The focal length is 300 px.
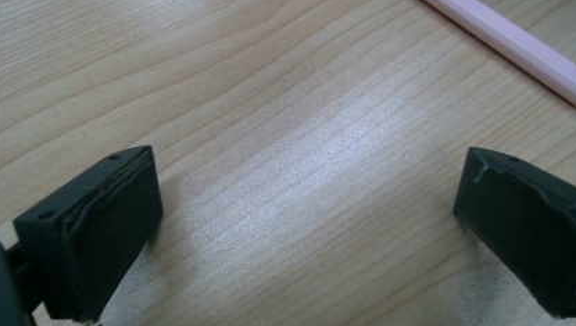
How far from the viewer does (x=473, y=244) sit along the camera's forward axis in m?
0.093

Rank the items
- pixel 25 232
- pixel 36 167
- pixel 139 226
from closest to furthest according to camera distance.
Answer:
pixel 25 232
pixel 139 226
pixel 36 167

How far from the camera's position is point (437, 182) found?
10.1cm

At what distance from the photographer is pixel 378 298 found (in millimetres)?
87

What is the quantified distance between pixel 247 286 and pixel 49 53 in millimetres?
120

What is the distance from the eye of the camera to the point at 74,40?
122 mm

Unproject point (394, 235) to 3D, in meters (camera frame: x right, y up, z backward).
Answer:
(0.033, -0.023, -0.094)

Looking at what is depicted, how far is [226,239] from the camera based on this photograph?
9.3cm

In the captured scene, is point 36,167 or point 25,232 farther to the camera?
point 36,167

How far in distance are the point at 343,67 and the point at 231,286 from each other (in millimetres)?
89

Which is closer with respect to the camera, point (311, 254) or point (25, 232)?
point (25, 232)

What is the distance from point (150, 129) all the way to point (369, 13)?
10.3 cm

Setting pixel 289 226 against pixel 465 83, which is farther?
pixel 465 83

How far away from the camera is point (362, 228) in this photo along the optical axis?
9.5 centimetres

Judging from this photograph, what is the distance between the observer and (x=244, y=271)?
0.089 meters

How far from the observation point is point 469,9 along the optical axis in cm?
13.2

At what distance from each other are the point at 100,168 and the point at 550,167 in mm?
139

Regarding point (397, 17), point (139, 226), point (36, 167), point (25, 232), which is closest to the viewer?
point (25, 232)

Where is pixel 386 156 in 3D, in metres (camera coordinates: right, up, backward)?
(0.034, 0.002, -0.104)

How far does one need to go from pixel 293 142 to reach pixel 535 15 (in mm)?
124

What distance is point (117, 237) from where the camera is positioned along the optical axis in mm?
68

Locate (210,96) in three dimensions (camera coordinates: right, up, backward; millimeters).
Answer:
(-29, 25, -113)

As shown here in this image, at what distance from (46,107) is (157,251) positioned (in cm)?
7.1
